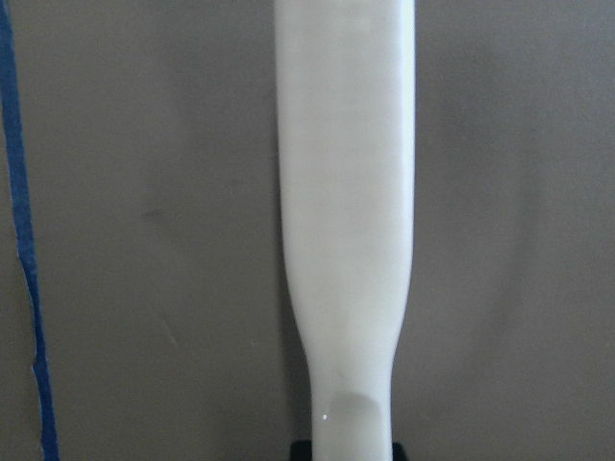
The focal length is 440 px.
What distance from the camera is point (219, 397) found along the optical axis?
0.850 ft

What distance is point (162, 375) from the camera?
0.257 m

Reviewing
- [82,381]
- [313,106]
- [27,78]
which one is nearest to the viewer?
[313,106]

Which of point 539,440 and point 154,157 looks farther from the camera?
point 539,440

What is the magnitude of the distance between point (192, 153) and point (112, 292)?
9.1 cm

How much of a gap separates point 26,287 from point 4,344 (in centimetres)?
3.8

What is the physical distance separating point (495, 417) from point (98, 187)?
26.1 centimetres

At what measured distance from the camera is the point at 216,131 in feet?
0.770

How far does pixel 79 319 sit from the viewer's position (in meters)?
0.252

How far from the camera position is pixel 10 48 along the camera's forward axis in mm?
228

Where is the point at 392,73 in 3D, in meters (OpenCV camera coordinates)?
(0.024, -0.044, 0.125)

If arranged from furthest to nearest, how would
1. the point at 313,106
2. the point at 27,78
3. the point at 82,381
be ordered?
the point at 82,381 → the point at 27,78 → the point at 313,106

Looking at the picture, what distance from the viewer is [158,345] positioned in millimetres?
254

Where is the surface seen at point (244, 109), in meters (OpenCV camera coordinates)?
(-0.034, -0.063, 0.233)

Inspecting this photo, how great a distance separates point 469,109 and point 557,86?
4.7 cm

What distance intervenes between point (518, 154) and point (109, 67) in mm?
220

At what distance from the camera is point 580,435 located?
263 mm

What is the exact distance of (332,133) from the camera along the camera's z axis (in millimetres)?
124

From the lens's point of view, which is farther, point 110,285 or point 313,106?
point 110,285

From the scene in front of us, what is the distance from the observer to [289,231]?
13.3cm

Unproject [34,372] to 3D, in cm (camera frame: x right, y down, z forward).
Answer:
(-15.9, 8.3, 25.7)

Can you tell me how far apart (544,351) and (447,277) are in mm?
73

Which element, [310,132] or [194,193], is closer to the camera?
[310,132]
